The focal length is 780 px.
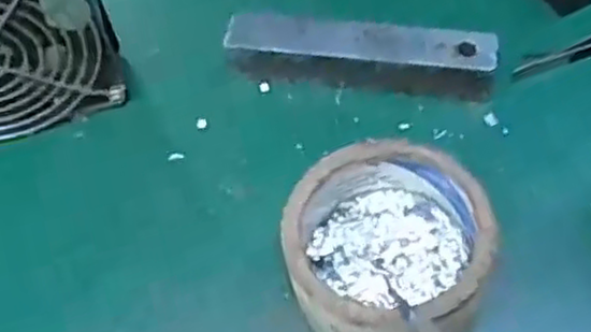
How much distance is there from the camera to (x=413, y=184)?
14.37 inches

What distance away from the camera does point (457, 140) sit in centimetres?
39.0

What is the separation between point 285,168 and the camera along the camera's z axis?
1.279 ft

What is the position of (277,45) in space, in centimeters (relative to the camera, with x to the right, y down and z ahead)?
(-0.9, -6.2, 40.2)

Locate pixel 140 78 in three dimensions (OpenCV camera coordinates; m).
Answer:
(-0.085, -0.048, 0.433)

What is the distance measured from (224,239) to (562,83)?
0.191 meters

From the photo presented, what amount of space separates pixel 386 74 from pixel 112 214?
156mm

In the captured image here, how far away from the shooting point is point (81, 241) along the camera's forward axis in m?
0.383

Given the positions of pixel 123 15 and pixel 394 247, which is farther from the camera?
pixel 123 15

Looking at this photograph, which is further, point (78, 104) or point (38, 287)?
point (78, 104)

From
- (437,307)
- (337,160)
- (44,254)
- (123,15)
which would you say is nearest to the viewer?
(437,307)

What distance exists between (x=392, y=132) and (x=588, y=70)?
0.109 m

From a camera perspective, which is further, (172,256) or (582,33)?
(582,33)

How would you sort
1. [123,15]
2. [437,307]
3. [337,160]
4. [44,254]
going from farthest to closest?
1. [123,15]
2. [44,254]
3. [337,160]
4. [437,307]

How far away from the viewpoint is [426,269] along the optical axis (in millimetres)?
345

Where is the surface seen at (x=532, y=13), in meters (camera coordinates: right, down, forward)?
(0.133, -0.085, 0.431)

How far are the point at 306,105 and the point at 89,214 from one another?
12.1 centimetres

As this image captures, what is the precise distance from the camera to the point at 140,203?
15.36 inches

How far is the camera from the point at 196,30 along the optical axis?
0.449 metres

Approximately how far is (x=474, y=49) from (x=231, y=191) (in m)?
0.140

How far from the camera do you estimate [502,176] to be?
0.377m

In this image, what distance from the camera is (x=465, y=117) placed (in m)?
0.395

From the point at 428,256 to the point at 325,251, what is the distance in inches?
1.82
